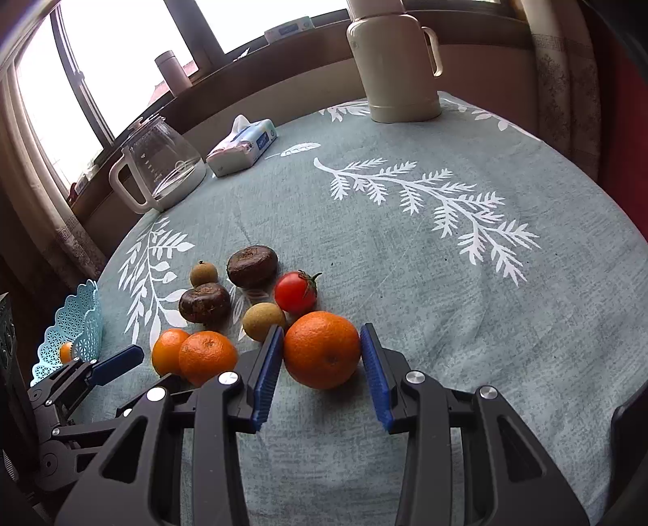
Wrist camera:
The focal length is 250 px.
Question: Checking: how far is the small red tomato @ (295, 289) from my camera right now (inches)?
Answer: about 6.2 in

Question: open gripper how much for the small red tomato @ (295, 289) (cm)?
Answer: about 2.8 cm

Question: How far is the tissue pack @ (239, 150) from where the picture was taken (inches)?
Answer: about 14.7 in

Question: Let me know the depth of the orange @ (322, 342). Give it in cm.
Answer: about 10.8 cm

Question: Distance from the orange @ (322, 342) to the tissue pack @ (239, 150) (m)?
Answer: about 0.379 m

